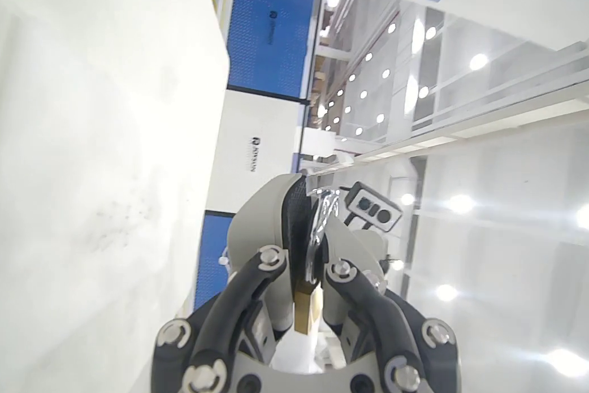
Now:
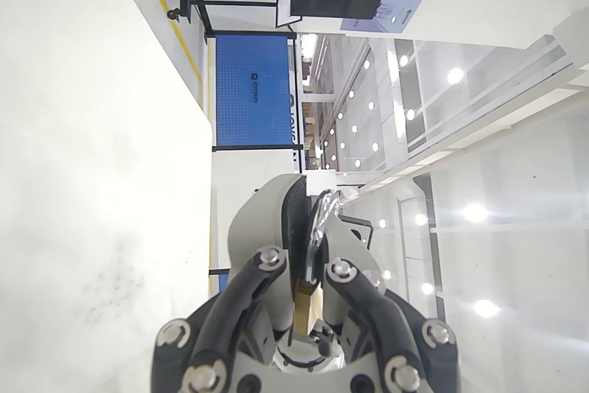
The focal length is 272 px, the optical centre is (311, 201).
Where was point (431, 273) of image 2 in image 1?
[405, 251]
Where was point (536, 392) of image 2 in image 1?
[473, 375]
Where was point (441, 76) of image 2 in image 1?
[464, 59]
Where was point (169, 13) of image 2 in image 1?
out of view
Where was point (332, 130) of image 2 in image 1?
[341, 92]
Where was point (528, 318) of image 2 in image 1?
[483, 309]
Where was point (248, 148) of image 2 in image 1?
[253, 92]
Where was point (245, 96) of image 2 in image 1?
[260, 35]
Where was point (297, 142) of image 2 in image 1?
[304, 96]
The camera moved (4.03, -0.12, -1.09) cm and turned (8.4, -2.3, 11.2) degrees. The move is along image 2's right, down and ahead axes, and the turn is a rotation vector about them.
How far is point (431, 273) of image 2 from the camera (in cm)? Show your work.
Match in image 1: (405, 251)
Lens distortion: small
Corrected for the turn = (405, 251) rotated by (-8.4, 2.3, -11.2) degrees = (433, 273)
Shift in x = 433 - 431 = 2 px, too small to triangulate
Depth ≈ 793.8 cm
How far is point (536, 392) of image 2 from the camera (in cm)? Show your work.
Match in image 1: (473, 375)
Lens distortion: too large to triangulate
Depth ≈ 558.2 cm
